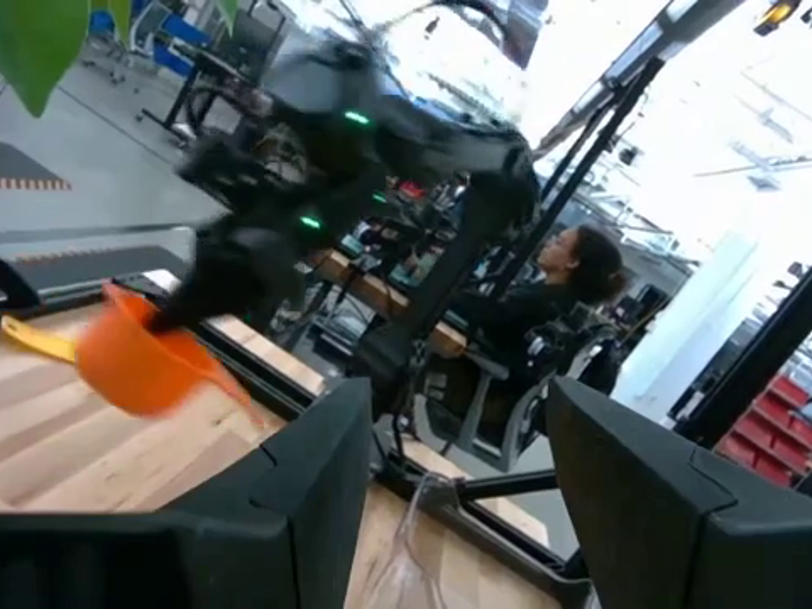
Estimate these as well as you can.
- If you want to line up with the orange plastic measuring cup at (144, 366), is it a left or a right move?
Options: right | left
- left
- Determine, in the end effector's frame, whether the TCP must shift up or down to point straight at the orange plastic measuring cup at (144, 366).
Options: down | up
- down
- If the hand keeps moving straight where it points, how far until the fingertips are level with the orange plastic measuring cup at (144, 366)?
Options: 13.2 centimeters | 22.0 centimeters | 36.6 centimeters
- 22.0 centimeters
